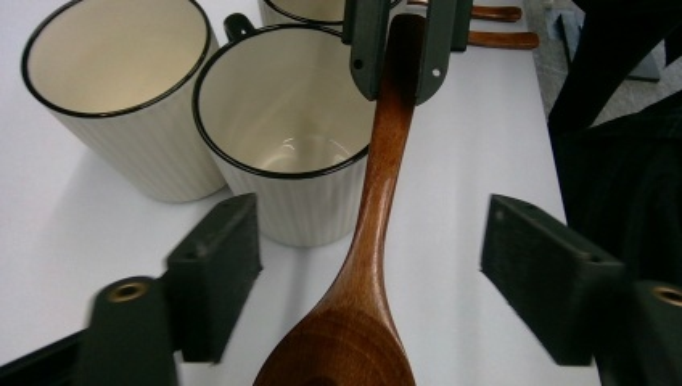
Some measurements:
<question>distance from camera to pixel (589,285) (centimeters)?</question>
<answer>6.3 centimeters</answer>
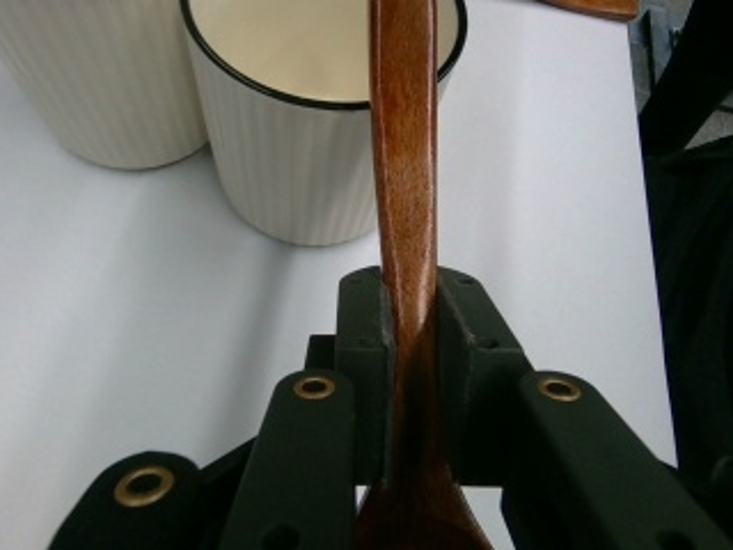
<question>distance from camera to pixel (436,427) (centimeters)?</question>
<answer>9.0 centimeters</answer>
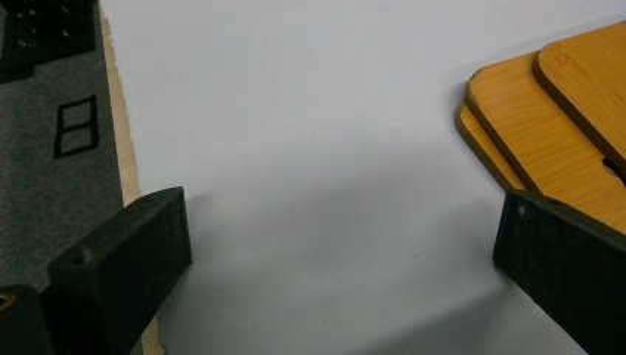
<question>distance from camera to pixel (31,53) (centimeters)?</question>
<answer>106.0 centimeters</answer>
